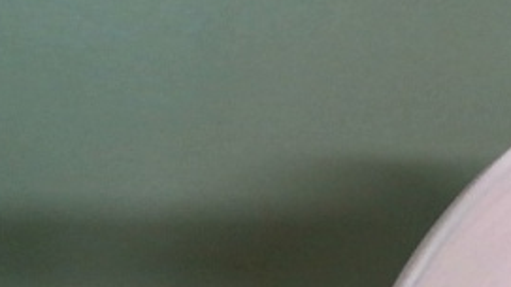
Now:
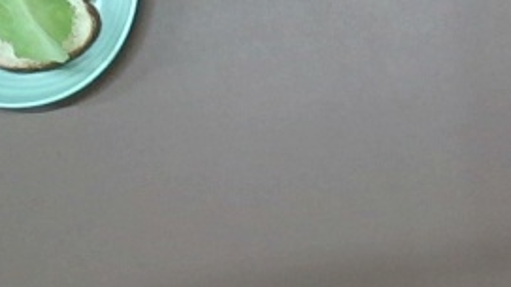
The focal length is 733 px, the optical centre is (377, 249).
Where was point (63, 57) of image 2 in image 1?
out of view
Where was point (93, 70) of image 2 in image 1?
out of view
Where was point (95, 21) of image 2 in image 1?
out of view
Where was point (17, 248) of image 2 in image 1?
out of view
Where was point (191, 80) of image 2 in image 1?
out of view
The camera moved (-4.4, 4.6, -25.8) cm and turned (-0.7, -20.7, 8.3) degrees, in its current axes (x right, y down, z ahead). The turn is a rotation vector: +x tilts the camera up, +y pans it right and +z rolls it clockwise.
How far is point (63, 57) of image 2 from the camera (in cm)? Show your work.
Same point in image 1: out of view, so can't triangulate
Depth ≈ 51.3 cm
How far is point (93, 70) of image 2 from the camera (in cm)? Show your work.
Same point in image 1: out of view, so can't triangulate
Depth ≈ 55.4 cm
